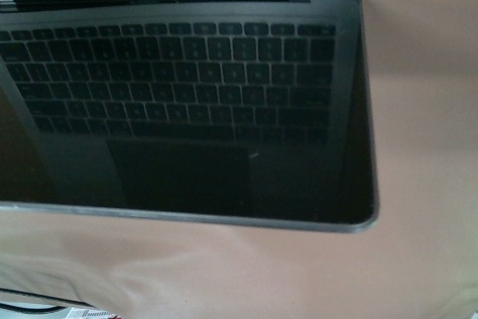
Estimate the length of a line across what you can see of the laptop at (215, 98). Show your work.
Real span ≈ 17.6 cm
Edge pixels: (8, 98), (367, 98)
Span in pixels = 367 - 8 = 359 px
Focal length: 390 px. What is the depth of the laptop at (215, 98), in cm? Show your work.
Depth = focal length × real span / span in pixels = 390 × 17.6 / 359 = 19.1 cm
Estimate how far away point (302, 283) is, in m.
0.538
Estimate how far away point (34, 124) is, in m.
0.177
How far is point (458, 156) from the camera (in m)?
0.345
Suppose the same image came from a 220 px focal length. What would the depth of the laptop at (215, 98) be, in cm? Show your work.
Depth = focal length × real span / span in pixels = 220 × 17.6 / 359 = 10.8 cm
